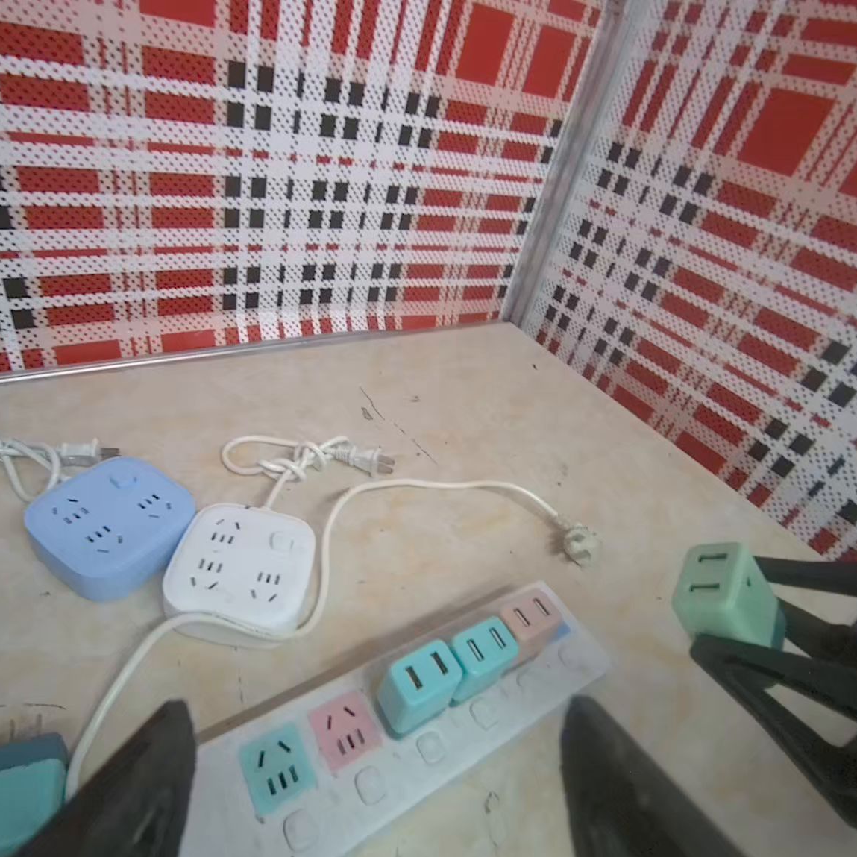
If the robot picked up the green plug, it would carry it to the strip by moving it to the left in the frame.
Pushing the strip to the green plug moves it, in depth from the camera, closer
